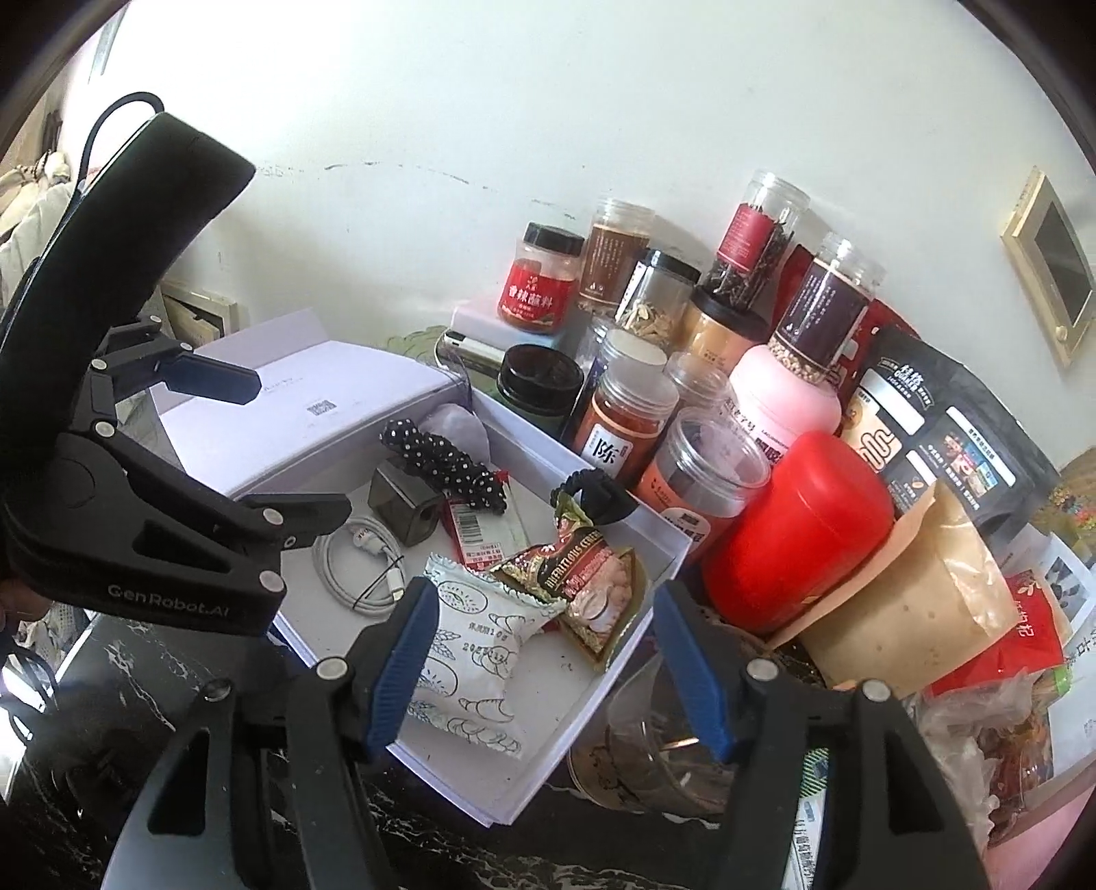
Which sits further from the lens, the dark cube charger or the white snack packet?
the dark cube charger
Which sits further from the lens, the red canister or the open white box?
the red canister
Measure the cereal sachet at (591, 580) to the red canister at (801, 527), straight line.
149 mm
